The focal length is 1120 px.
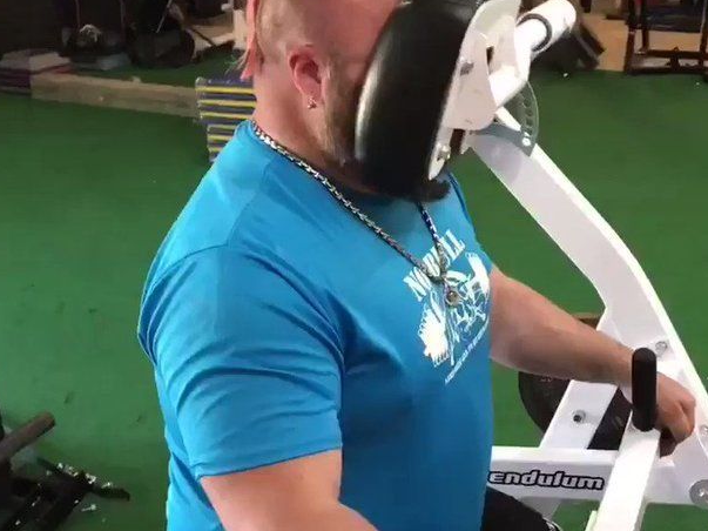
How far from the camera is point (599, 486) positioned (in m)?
1.75

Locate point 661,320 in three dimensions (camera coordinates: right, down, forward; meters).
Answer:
(0.49, 0.09, 1.77)

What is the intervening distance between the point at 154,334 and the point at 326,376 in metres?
0.19

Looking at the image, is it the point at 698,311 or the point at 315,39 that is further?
the point at 698,311

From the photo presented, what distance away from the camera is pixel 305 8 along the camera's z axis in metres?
1.04

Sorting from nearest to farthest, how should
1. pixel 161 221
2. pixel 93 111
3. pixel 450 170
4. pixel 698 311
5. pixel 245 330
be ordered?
pixel 245 330
pixel 450 170
pixel 698 311
pixel 161 221
pixel 93 111

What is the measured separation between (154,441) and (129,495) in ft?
0.75

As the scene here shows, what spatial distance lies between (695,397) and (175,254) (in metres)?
0.98

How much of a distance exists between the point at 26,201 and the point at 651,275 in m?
2.45

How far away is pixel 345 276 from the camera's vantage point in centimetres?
110

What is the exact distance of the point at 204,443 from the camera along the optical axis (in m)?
0.97

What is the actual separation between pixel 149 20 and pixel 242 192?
647 centimetres

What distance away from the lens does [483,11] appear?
43.0 inches

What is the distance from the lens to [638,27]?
7780 mm

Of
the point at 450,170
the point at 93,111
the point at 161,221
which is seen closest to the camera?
the point at 450,170

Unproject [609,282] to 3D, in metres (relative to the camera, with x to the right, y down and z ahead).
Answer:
(0.41, 0.03, 1.76)

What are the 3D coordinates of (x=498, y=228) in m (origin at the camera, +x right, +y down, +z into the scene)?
(0.54, -0.14, 4.15)

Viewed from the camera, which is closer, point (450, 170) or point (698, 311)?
point (450, 170)

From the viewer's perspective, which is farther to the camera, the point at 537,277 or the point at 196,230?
the point at 537,277

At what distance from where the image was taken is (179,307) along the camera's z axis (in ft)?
3.34

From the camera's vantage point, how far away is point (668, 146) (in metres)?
5.24

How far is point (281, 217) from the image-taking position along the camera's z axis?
1.08 m

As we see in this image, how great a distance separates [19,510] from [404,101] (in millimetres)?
1728
